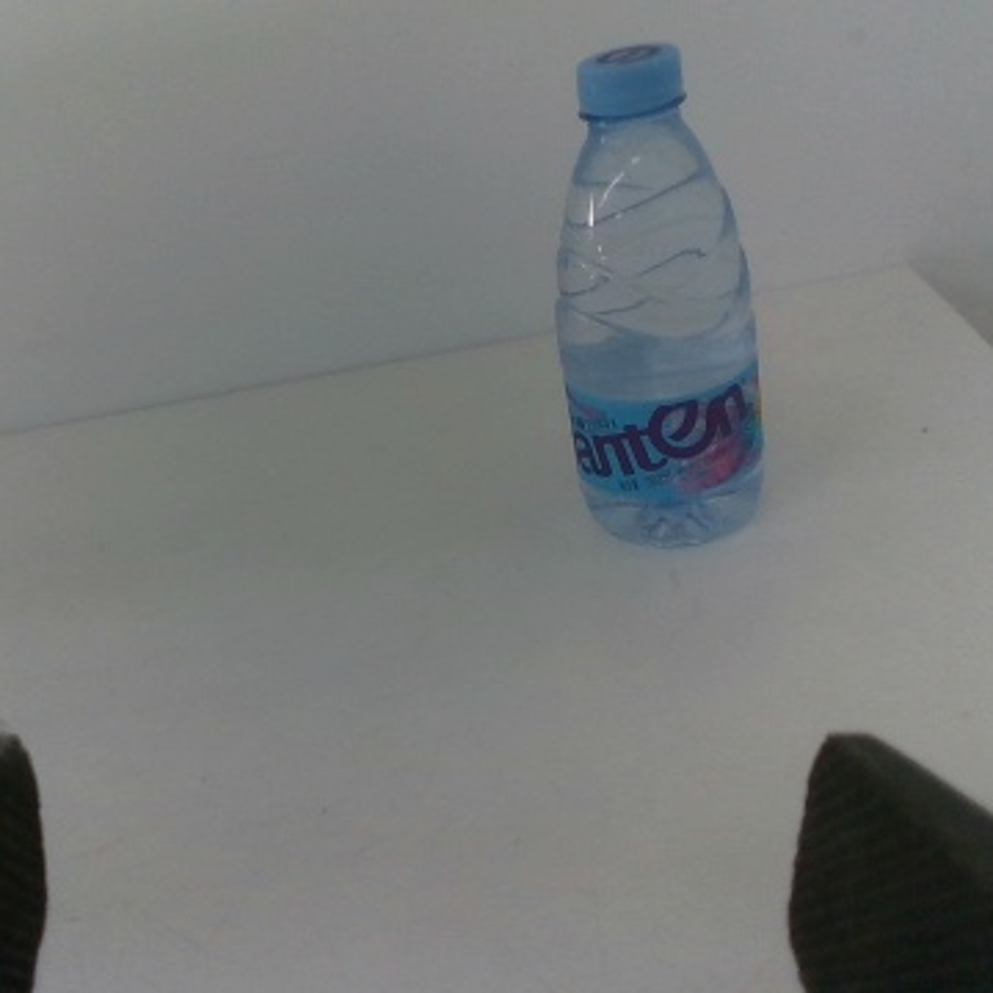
**Question:** Would a 0.6 m advance of the TCP along its approach vector fall short of the bottle seen at 657,326?
(1) No
(2) Yes
**Answer:** (1)

**Question:** What lateral offset do the fingertips have to make up to be aligned with the bottle seen at 657,326?
(1) right by 0.089 m
(2) left by 0.089 m
**Answer:** (1)

